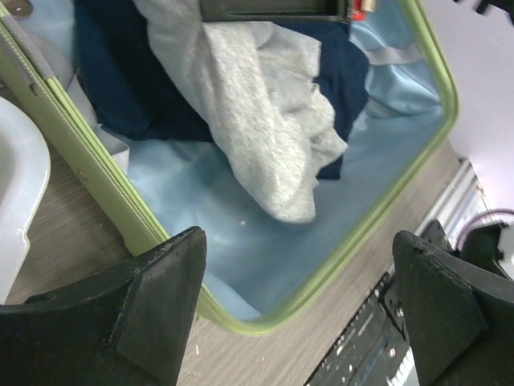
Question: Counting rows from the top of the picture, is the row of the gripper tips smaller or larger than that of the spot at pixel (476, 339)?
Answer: The row number is smaller for the gripper tips.

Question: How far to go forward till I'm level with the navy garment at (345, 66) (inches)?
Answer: Looks like 12.0 in.

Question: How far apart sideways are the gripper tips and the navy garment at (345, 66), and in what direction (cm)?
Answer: Roughly 5.2 cm right.

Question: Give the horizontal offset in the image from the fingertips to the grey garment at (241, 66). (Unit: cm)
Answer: 3.8 cm left.

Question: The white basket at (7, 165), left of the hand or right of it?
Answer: Left, no doubt.

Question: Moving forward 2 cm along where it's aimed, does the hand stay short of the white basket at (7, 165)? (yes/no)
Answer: yes

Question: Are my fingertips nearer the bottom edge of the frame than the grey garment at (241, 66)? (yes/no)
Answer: Yes.

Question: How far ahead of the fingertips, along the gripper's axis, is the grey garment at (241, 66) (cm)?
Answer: The grey garment at (241, 66) is 12.2 cm ahead.

